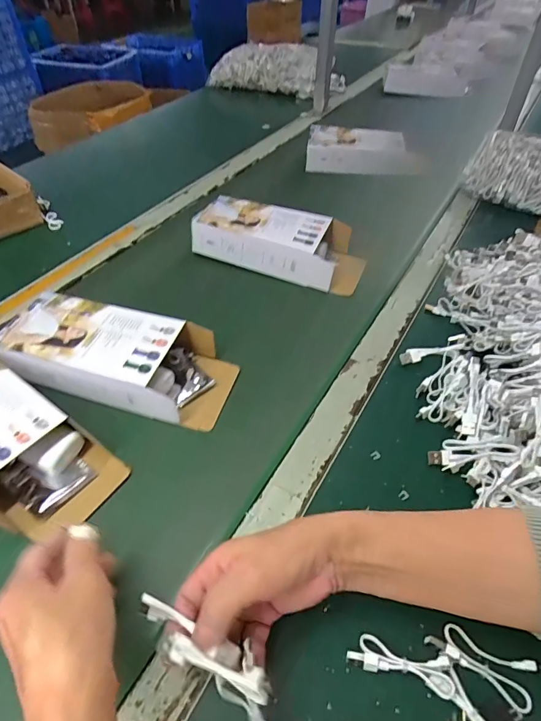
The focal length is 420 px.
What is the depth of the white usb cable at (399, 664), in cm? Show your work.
Opposite edges: (346, 651), (455, 690)
Physical size ≈ 8.2 cm
Size in pixels = √((455 - 346)² + (690 - 651)²) = 116 px
Depth = focal length · physical size / size in pixels = 420 · 8.2 / 116 = 29.7 cm
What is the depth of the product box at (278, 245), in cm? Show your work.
Opposite edges: (192, 218), (364, 263)
Physical size ≈ 27.2 cm
Size in pixels = √((364 - 192)² + (263 - 218)²) = 178 px
Depth = focal length · physical size / size in pixels = 420 · 27.2 / 178 = 64.2 cm
